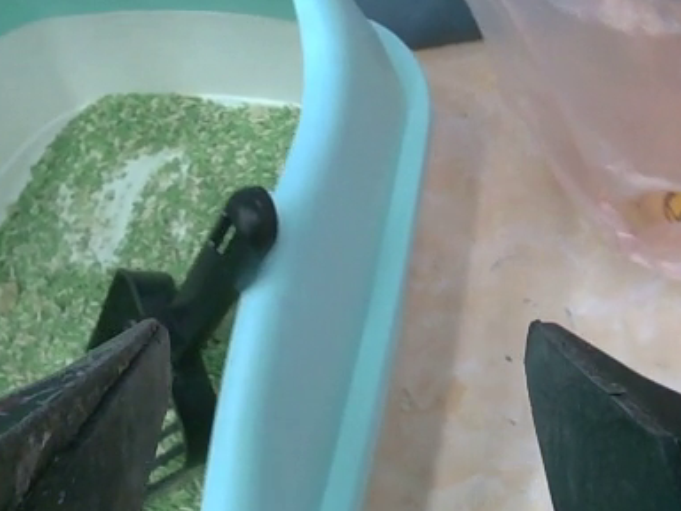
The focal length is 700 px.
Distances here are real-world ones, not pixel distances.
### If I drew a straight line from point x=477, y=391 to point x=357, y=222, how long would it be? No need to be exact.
13 cm

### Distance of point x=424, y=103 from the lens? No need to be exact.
35 cm

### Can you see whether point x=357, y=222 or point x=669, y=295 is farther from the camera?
Point x=669, y=295

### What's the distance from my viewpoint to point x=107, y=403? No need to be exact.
11 cm

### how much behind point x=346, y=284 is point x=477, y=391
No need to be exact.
8 cm

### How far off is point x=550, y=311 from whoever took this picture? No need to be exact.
38 cm

